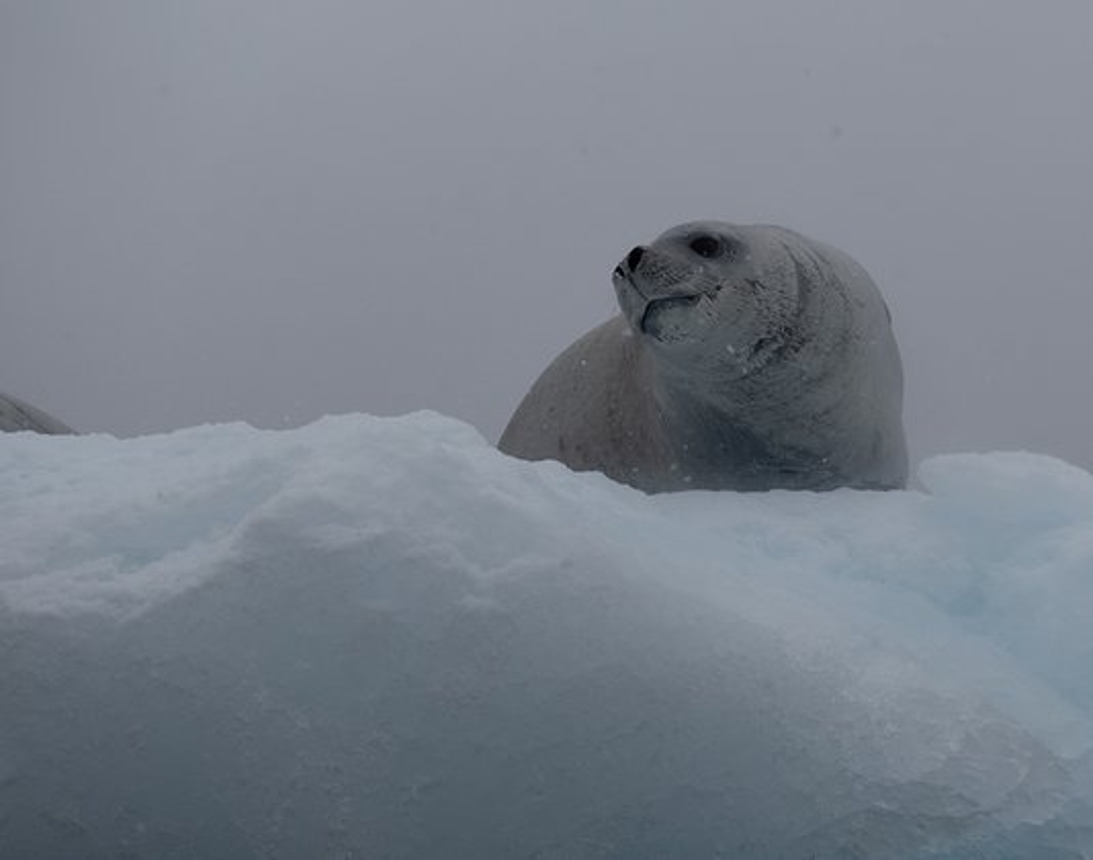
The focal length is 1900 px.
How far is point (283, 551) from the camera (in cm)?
235.7
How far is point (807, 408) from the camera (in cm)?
375.5
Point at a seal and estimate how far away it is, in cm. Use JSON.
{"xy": [727, 373], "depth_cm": 364.4}
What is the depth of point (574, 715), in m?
2.352
